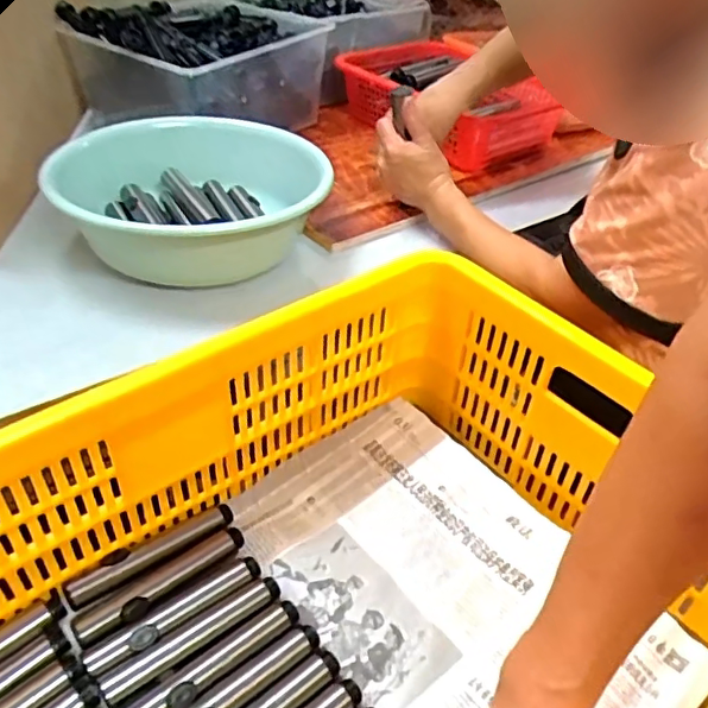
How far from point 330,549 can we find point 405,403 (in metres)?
0.194

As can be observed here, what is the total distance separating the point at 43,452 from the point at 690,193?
520 millimetres

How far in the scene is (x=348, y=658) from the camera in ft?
1.737

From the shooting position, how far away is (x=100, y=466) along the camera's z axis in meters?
0.506

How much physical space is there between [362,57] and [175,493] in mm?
824

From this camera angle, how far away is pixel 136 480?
54.1 cm

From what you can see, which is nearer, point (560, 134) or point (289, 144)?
point (289, 144)

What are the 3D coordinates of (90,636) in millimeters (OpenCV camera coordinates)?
(-203, 218, 516)

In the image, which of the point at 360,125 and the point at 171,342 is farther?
the point at 360,125

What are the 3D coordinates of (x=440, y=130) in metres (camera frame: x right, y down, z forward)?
(0.113, -0.295, 0.877)

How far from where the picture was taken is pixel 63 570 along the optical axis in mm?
543

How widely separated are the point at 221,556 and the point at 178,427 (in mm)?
127

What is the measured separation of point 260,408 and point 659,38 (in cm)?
83.2

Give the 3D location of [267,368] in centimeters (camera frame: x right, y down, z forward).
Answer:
(-7.5, 1.3, 57.9)

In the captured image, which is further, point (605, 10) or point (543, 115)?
point (543, 115)

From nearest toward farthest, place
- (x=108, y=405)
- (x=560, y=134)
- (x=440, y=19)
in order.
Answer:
(x=108, y=405)
(x=560, y=134)
(x=440, y=19)

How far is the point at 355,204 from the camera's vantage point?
0.874 meters

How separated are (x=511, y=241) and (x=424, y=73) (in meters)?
0.485

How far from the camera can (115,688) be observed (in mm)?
488

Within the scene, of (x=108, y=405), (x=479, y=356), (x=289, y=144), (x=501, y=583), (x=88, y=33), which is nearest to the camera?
(x=108, y=405)

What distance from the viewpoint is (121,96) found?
101.5 cm

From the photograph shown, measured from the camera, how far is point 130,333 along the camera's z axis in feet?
2.171

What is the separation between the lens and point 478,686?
0.510 meters
